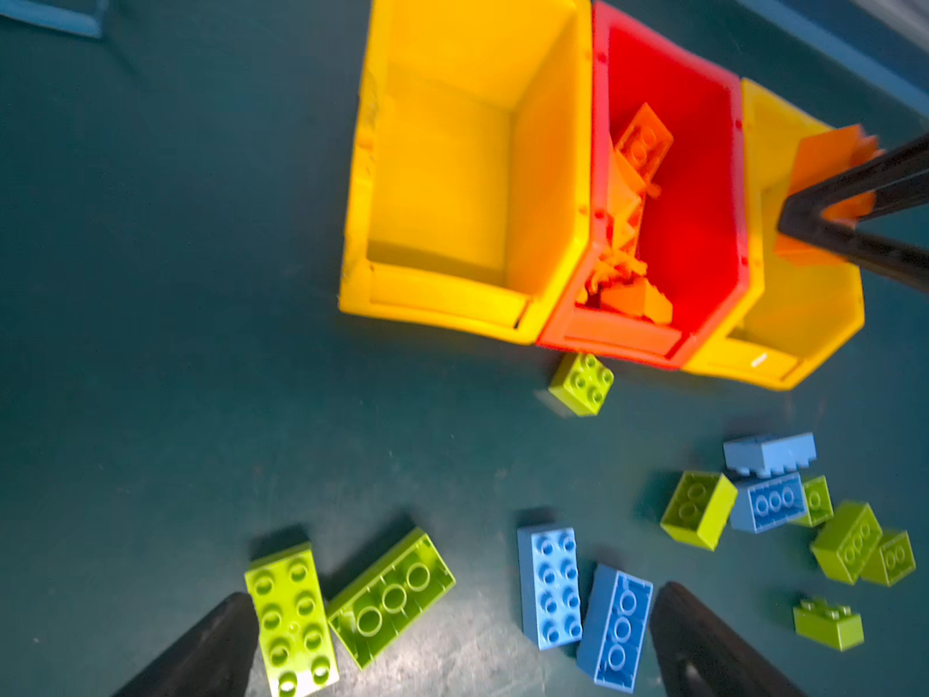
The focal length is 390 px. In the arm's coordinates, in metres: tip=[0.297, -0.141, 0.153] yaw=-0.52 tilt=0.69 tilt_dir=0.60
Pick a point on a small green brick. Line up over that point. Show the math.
Small green brick: pixel (845, 543)
Spot straight below the gripper: (364, 504)
Gap right in the picture ≈ 0.412 m
Gap up in the picture ≈ -0.052 m
Picture right, in the arm's axes = (cos(yaw), sin(yaw)) = (cos(-0.52), sin(-0.52)) = (0.868, -0.497)
Picture up, in the arm's axes = (-sin(yaw), cos(yaw)) = (0.497, 0.868)
Move = gap right × picture right + gap up × picture up = 0.412 × (0.868, -0.497) + (-0.052) × (0.497, 0.868) = (0.332, -0.250) m
Goal = tip + move = (0.297, -0.141) + (0.332, -0.250) = (0.629, -0.391) m
Length of the move = √(0.332² + (-0.250)²) = 0.416 m
Lined up already (within 0.02 m)? 0.416 ≥ 0.02, so no
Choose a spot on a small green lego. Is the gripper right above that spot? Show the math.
Small green lego: pixel (702, 502)
Spot straight below the gripper: (364, 504)
Gap right in the picture ≈ 0.241 m
Gap up in the picture ≈ -0.010 m
Picture right, in the arm's axes = (cos(yaw), sin(yaw)) = (cos(-0.52), sin(-0.52)) = (0.868, -0.497)
Picture up, in the arm's axes = (-sin(yaw), cos(yaw)) = (0.497, 0.868)
Move = gap right × picture right + gap up × picture up = 0.241 × (0.868, -0.497) + (-0.010) × (0.497, 0.868) = (0.204, -0.128) m
Goal = tip + move = (0.297, -0.141) + (0.204, -0.128) = (0.501, -0.269) m
Length of the move = √(0.204² + (-0.128)²) = 0.241 m
Lined up (within 0.02 m)? 0.241 ≥ 0.02, so no
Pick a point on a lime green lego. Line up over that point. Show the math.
Lime green lego: pixel (400, 586)
Spot straight below the gripper: (364, 504)
Gap right in the picture ≈ 0.018 m
Gap up in the picture ≈ -0.038 m
Picture right, in the arm's axes = (cos(yaw), sin(yaw)) = (cos(-0.52), sin(-0.52)) = (0.868, -0.497)
Picture up, in the arm's axes = (-sin(yaw), cos(yaw)) = (0.497, 0.868)
Move = gap right × picture right + gap up × picture up = 0.018 × (0.868, -0.497) + (-0.038) × (0.497, 0.868) = (-0.003, -0.042) m
Goal = tip + move = (0.297, -0.141) + (-0.003, -0.042) = (0.294, -0.183) m
Length of the move = √((-0.003)² + (-0.042)²) = 0.042 m
Lined up already (within 0.02 m)? 0.042 ≥ 0.02, so no
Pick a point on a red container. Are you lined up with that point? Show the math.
Red container: pixel (694, 223)
Spot straight below the gripper: (364, 504)
Gap right in the picture ≈ 0.206 m
Gap up in the picture ≈ 0.166 m
Picture right, in the arm's axes = (cos(yaw), sin(yaw)) = (cos(-0.52), sin(-0.52)) = (0.868, -0.497)
Picture up, in the arm's axes = (-sin(yaw), cos(yaw)) = (0.497, 0.868)
Move = gap right × picture right + gap up × picture up = 0.206 × (0.868, -0.497) + 0.166 × (0.497, 0.868) = (0.261, 0.042) m
Goal = tip + move = (0.297, -0.141) + (0.261, 0.042) = (0.558, -0.099) m
Length of the move = √(0.261² + 0.042²) = 0.264 m
Lined up (within 0.02 m)? 0.264 ≥ 0.02, so no
